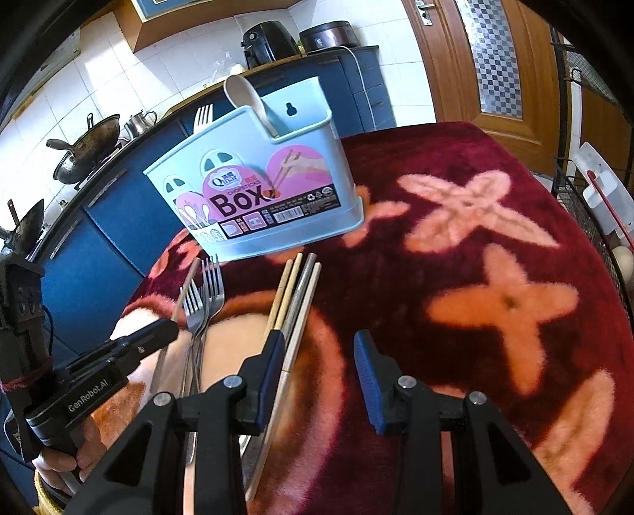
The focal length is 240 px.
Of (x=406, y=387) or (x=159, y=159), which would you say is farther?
(x=159, y=159)

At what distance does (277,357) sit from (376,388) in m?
0.04

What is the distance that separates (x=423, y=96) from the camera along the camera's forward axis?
3.467ft

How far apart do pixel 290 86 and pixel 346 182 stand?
0.357 ft

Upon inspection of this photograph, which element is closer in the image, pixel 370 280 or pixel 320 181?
pixel 370 280

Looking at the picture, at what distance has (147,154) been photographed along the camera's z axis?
1.654 feet

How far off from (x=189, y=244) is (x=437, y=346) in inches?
14.24

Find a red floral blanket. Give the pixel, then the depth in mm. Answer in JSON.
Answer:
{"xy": [476, 166], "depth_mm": 227}

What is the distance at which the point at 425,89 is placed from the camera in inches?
39.92

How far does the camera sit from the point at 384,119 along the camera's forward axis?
1.23 m

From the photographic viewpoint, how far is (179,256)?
330 mm

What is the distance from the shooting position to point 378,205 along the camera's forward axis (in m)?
0.24

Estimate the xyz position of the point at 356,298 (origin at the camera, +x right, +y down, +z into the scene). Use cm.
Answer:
(2.6, 1.6, 16.3)

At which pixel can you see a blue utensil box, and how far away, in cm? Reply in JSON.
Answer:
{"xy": [254, 174], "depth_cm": 18.5}

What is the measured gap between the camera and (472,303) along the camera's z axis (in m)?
0.13

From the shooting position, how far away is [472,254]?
15.3cm

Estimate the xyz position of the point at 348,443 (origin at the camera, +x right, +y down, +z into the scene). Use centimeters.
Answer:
(1.6, 8.7, 10.3)

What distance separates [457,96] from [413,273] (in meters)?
1.42

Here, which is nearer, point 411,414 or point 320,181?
point 411,414
